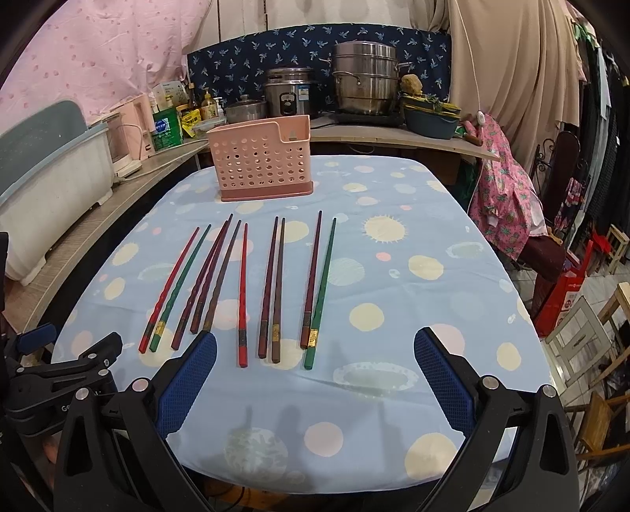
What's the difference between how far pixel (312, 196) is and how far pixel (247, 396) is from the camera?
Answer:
10.0 inches
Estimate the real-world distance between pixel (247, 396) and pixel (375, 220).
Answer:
11.8 inches
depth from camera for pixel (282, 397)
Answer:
7.2 inches
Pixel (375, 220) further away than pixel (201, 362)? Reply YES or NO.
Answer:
YES
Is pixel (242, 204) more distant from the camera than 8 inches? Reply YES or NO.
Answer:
YES
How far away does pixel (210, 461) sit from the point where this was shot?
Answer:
5.3 inches
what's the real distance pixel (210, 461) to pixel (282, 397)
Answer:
3.5 inches
